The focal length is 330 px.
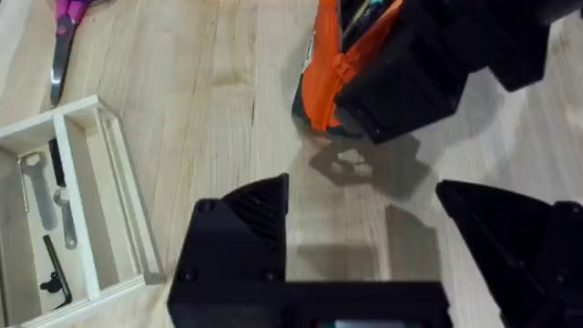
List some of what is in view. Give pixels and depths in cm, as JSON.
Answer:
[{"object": "bag", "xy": [329, 74], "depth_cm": 27.0}, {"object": "pale wooden compartment box", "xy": [91, 115], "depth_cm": 32.0}]

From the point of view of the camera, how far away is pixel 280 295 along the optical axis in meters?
0.10

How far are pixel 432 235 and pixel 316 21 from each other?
0.22 metres

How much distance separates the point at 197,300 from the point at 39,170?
1.003 feet

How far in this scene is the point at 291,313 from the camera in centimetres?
10.0

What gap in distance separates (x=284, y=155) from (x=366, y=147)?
0.270ft

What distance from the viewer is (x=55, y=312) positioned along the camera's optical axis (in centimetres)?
25.0

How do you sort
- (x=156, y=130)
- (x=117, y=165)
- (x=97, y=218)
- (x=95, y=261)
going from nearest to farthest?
(x=95, y=261)
(x=97, y=218)
(x=117, y=165)
(x=156, y=130)

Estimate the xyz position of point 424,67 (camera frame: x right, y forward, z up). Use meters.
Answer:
(0.060, 0.148, 0.044)

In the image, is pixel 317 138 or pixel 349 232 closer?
pixel 349 232

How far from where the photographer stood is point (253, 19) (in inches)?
15.33

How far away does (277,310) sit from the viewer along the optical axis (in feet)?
0.34

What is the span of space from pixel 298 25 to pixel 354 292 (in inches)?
13.68

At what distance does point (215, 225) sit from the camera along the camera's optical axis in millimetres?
144

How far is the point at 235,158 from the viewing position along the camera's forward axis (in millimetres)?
332

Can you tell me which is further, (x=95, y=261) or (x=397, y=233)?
(x=397, y=233)

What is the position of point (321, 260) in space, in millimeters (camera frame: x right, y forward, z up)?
(29, 297, -83)

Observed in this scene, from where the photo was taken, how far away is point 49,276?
0.953 feet
